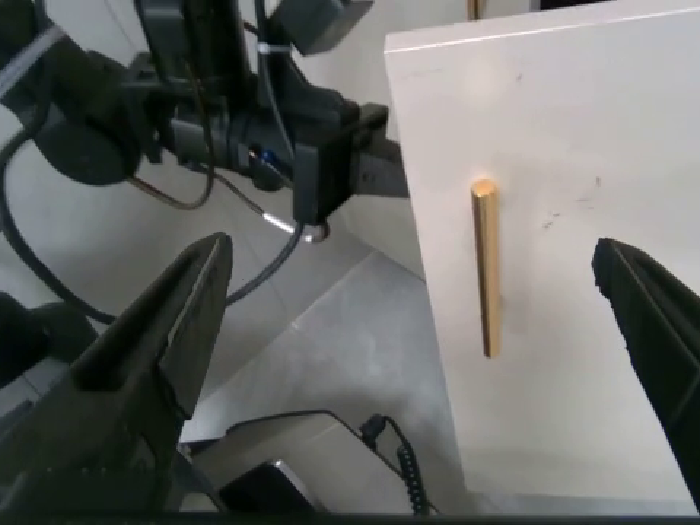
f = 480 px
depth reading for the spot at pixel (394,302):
42 in.
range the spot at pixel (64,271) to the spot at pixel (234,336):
14 in.
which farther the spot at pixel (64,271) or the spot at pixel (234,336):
The spot at pixel (234,336).
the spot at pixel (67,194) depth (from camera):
26 in.
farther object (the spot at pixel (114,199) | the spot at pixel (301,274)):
The spot at pixel (301,274).
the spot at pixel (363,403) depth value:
37 in.
